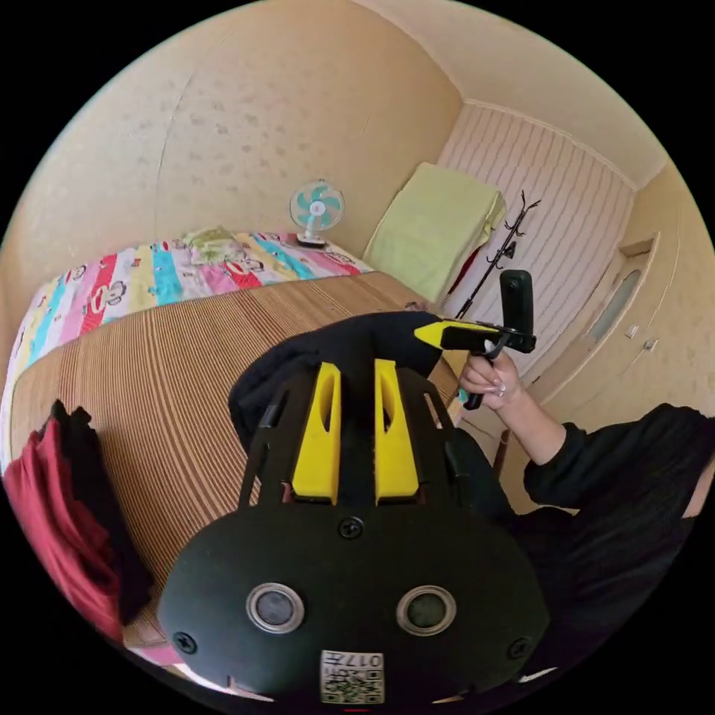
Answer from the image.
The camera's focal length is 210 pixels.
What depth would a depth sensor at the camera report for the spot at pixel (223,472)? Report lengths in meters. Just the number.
0.306

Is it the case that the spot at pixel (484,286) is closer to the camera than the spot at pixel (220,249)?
nope

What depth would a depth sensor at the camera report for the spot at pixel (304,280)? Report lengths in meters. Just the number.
0.891

